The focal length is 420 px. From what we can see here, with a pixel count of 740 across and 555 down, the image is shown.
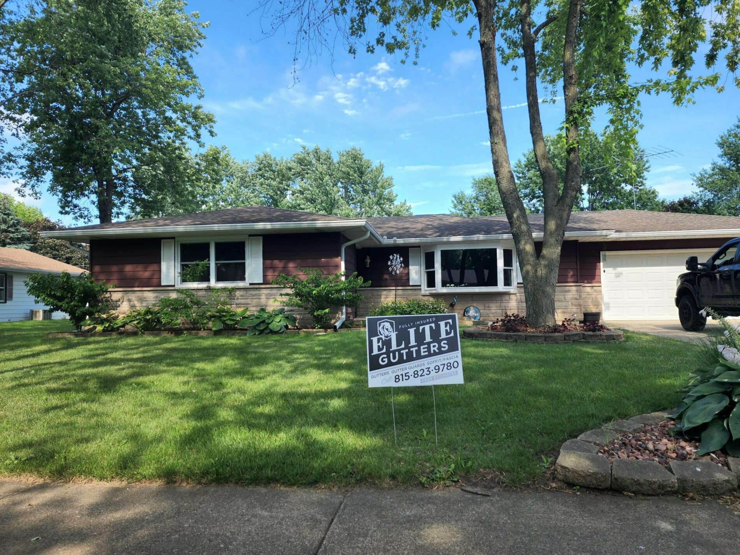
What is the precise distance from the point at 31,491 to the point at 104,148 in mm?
18558

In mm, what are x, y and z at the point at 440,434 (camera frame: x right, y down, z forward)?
(571, 1270, 3420)

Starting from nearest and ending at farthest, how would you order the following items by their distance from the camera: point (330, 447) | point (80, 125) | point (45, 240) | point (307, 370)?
1. point (330, 447)
2. point (307, 370)
3. point (80, 125)
4. point (45, 240)

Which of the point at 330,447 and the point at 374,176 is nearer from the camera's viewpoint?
the point at 330,447

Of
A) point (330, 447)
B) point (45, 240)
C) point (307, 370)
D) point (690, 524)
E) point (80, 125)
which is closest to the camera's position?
point (690, 524)

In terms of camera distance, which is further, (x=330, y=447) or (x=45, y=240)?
(x=45, y=240)

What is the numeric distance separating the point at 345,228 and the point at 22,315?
19619mm

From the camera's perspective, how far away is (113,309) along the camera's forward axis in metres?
11.3

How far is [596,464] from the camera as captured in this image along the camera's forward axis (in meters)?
2.71

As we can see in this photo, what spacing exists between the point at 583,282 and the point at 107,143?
18.8m

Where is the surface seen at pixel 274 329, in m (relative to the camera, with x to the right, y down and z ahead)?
(-2.28, 1.24, 10.12)

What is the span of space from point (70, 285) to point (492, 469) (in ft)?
36.8

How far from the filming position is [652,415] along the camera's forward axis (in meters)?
3.58

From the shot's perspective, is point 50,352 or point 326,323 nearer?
point 50,352

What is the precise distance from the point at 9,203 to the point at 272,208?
39.1 m

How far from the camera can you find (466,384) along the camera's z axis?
4.93 meters

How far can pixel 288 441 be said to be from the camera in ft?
10.8

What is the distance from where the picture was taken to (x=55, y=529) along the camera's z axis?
2318 millimetres

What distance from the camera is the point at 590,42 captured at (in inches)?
365

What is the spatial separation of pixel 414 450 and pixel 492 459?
556 millimetres

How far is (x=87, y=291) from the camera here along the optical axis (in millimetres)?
10625

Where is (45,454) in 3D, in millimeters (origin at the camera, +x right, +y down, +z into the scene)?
(-2439, 1333, 3188)

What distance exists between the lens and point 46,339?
9883 millimetres
